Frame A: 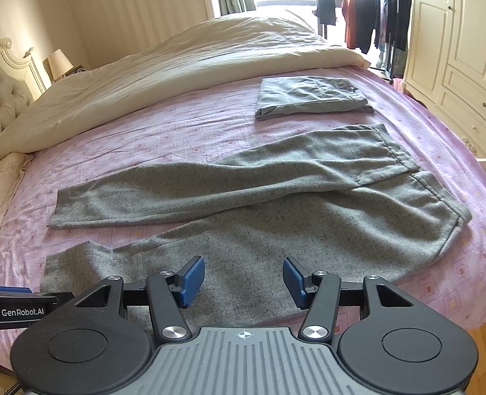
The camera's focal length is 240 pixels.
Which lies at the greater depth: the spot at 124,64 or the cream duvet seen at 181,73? spot at 124,64
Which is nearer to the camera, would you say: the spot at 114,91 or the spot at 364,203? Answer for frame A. spot at 364,203
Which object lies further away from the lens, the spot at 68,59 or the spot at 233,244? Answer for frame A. spot at 68,59
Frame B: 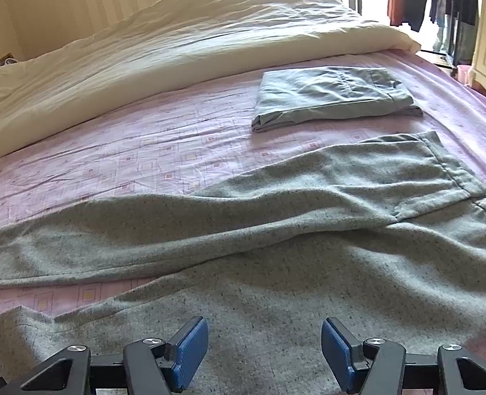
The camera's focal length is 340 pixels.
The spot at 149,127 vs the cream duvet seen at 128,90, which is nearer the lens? spot at 149,127
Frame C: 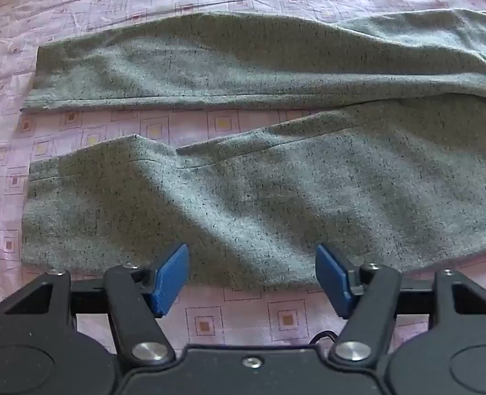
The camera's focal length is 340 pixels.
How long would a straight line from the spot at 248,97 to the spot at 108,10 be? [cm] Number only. 31.6
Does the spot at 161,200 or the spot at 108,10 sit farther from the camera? spot at 108,10
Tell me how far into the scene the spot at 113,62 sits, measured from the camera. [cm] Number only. 41.9
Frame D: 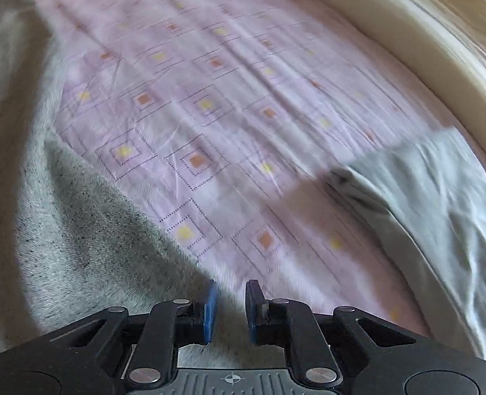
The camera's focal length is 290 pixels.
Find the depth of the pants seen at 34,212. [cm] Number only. 15.1
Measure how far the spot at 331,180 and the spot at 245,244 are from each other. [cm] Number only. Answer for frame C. 10.6
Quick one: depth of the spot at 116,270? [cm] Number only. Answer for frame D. 16.3
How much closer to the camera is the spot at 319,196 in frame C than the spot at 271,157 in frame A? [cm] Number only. 14.0
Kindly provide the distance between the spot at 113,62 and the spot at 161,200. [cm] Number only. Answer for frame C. 22.7
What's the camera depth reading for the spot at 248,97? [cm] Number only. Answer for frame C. 37.1
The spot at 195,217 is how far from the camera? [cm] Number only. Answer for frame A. 39.6
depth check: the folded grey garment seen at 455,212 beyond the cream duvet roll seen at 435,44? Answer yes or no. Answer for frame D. No
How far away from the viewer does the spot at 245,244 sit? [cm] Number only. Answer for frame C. 31.6
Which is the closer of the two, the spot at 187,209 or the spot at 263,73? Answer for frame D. spot at 187,209
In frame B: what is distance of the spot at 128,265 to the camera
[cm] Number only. 41.3
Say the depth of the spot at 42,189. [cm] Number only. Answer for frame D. 16.3
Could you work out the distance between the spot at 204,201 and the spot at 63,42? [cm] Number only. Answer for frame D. 24.9
